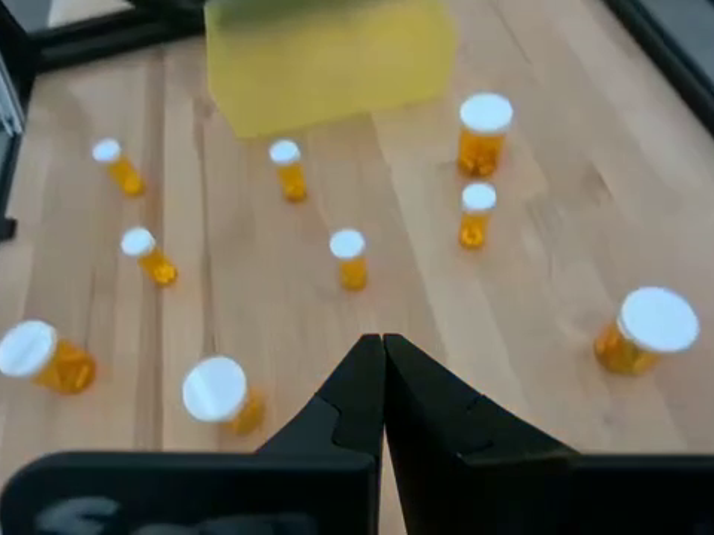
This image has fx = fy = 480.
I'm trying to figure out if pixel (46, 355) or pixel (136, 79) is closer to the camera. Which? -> pixel (46, 355)
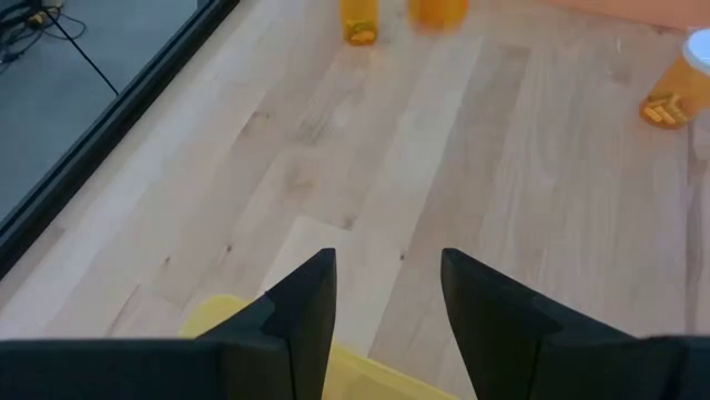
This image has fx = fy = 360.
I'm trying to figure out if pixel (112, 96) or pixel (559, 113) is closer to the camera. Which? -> pixel (559, 113)
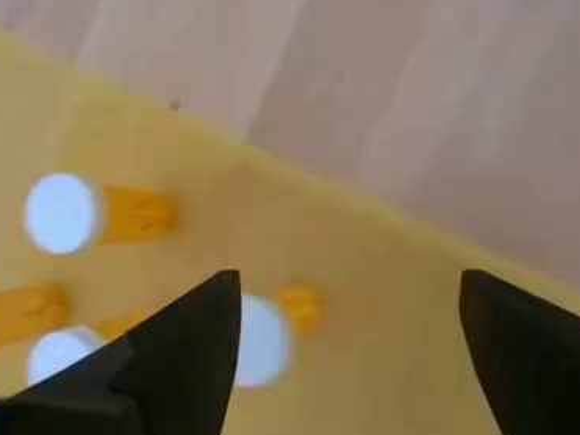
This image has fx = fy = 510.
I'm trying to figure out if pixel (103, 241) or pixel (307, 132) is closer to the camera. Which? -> pixel (103, 241)
